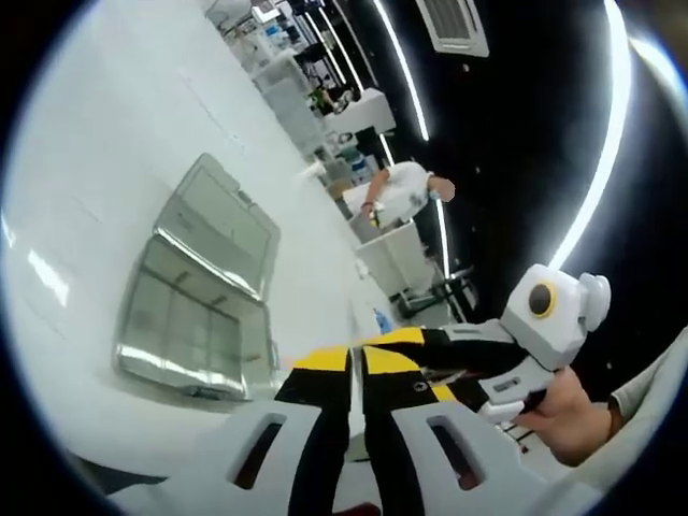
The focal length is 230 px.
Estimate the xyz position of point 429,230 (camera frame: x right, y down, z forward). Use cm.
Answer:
(166.2, -39.4, 481.5)

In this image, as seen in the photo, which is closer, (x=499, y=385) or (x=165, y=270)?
(x=499, y=385)

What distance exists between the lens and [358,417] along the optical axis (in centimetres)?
39.9

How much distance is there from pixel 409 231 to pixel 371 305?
46.6 centimetres

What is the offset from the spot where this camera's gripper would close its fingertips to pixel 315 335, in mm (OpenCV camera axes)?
(-75, 126, 308)

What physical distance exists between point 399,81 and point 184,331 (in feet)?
16.372

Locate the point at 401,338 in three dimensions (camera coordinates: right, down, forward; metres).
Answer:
(0.035, 0.065, 0.154)

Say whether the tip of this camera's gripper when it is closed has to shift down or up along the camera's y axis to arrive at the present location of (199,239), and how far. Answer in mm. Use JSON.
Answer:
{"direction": "up", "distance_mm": 60}

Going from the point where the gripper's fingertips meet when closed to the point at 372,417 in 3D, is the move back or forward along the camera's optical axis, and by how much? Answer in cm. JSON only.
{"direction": "back", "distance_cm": 6.8}

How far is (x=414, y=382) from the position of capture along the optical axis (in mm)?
72

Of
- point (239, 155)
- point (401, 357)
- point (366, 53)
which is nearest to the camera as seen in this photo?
point (401, 357)

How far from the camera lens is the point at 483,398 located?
0.095 metres

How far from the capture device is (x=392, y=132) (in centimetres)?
473.5

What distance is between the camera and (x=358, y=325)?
2.422ft

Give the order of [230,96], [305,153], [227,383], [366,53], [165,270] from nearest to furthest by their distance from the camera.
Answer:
[165,270] → [227,383] → [230,96] → [305,153] → [366,53]

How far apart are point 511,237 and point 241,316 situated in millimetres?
3439

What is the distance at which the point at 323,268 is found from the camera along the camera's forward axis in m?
0.672

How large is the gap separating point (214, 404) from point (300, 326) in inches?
9.71

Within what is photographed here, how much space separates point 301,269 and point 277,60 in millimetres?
1731

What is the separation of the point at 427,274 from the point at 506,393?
161.4 cm

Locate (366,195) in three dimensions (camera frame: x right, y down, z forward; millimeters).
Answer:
(95, -415, 1740)

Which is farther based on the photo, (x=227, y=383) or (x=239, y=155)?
(x=239, y=155)

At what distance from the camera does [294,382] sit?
7.1 cm

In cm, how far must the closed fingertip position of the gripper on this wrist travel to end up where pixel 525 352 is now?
14.4

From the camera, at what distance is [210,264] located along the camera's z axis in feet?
0.667

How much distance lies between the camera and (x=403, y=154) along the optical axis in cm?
502.2
